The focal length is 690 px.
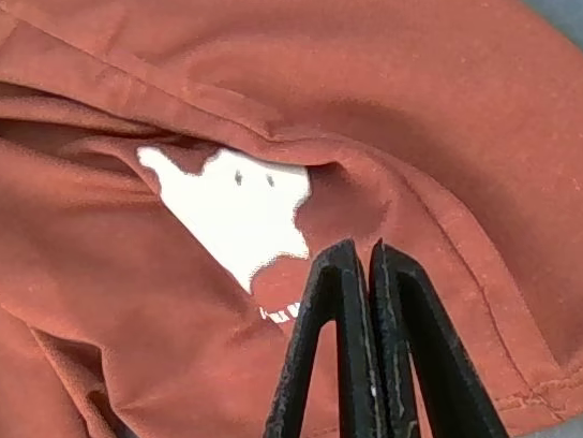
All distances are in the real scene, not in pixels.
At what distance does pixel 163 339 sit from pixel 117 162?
8.0 centimetres

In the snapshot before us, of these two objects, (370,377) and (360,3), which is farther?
(360,3)

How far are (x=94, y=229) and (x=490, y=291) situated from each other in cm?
17.0

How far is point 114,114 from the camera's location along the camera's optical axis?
0.306 meters

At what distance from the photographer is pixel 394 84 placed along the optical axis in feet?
0.880

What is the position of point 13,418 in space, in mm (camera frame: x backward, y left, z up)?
(-320, 132, -94)

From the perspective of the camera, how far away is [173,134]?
0.302 metres

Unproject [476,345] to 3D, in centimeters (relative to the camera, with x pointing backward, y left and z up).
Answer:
(-25.2, -6.8, -4.7)

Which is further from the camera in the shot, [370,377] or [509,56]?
[509,56]

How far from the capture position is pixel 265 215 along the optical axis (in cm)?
28.1

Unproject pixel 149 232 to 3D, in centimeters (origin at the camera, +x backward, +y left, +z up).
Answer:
(-30.5, 6.3, -0.6)

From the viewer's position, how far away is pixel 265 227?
0.922 ft

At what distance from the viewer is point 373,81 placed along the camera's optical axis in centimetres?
27.0

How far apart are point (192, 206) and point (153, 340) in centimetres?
6.0

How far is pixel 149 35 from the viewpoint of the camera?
0.299 m

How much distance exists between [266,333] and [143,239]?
6.8 cm

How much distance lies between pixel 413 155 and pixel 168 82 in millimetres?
106

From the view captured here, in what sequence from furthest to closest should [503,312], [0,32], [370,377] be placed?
[0,32] → [503,312] → [370,377]

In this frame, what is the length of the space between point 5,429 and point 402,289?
27.2 centimetres

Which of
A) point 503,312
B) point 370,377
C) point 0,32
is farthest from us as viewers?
point 0,32

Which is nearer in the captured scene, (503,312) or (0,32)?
(503,312)

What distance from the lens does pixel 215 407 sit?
0.302 meters

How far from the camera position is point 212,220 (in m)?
0.289
